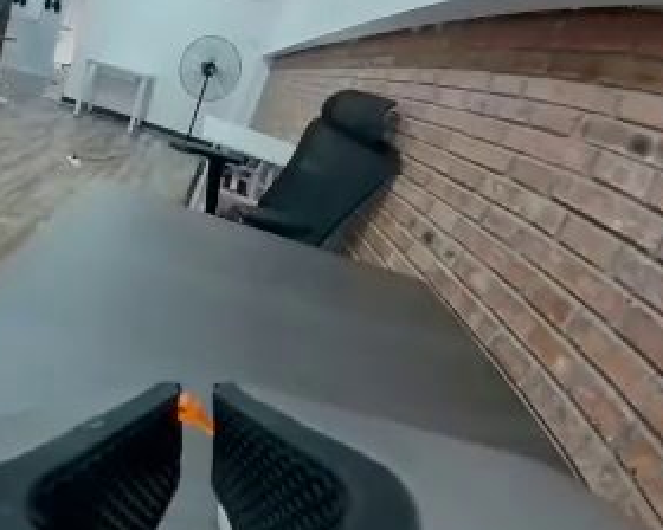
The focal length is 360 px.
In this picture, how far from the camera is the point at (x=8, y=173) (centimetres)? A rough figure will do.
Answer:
156
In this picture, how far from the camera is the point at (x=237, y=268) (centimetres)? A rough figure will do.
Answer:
56
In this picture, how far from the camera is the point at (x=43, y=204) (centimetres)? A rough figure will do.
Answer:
154
